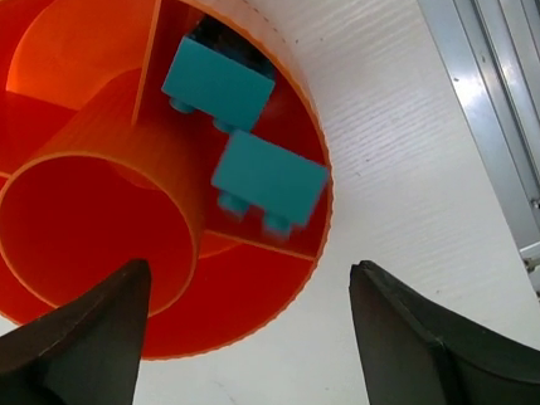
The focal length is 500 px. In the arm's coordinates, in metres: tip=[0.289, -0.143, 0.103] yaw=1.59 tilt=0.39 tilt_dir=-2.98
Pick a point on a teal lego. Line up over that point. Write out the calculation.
Teal lego: pixel (258, 174)
Going straight down, the gripper lands at: (256, 201)
Gap right in the image ≈ 0.001 m
Gap up in the image ≈ 0.021 m
Image right, in the arm's axes = (cos(yaw), sin(yaw)) = (cos(1.59), sin(1.59)) = (-0.019, 1.000)
Image up, in the arm's axes = (-sin(yaw), cos(yaw)) = (-1.000, -0.019)
Move = gap right × image right + gap up × image up = 0.001 × (-0.019, 1.000) + 0.021 × (-1.000, -0.019) = (-0.021, 0.001) m
Goal = tip + move = (0.289, -0.143) + (-0.021, 0.001) = (0.268, -0.142) m
Distance to move = √((-0.021)² + 0.001²) = 0.021 m
Lined up to begin with (within 0.02 m)? 0.021 ≥ 0.02, so no
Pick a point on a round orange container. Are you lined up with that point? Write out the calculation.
Round orange container: pixel (57, 64)
Going straight down, the gripper lands at: (256, 201)
Gap right in the image ≈ -0.091 m
Gap up in the image ≈ 0.039 m
Image right, in the arm's axes = (cos(yaw), sin(yaw)) = (cos(1.59), sin(1.59)) = (-0.019, 1.000)
Image up, in the arm's axes = (-sin(yaw), cos(yaw)) = (-1.000, -0.019)
Move = gap right × image right + gap up × image up = -0.091 × (-0.019, 1.000) + 0.039 × (-1.000, -0.019) = (-0.037, -0.092) m
Goal = tip + move = (0.289, -0.143) + (-0.037, -0.092) = (0.252, -0.235) m
Distance to move = √((-0.037)² + (-0.092)²) = 0.099 m
Lined up (within 0.02 m)? 0.099 ≥ 0.02, so no
